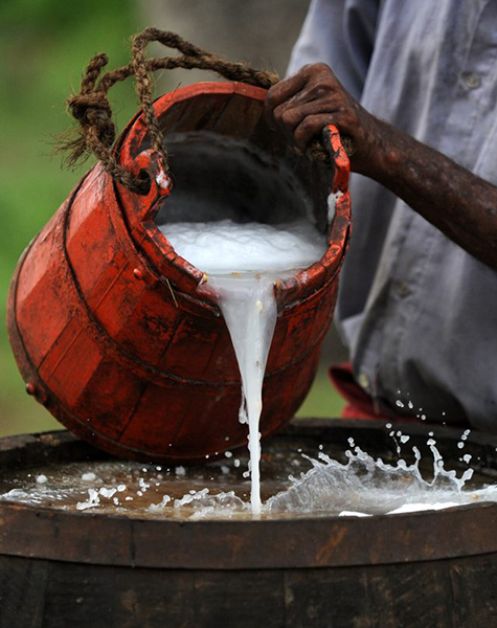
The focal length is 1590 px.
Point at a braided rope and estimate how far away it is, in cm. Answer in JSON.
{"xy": [141, 69], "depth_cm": 149.2}
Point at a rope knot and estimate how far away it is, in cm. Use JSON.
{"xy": [94, 114], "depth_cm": 149.5}
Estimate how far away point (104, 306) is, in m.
1.497
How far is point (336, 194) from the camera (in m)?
1.494
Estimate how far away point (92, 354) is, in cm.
152.6
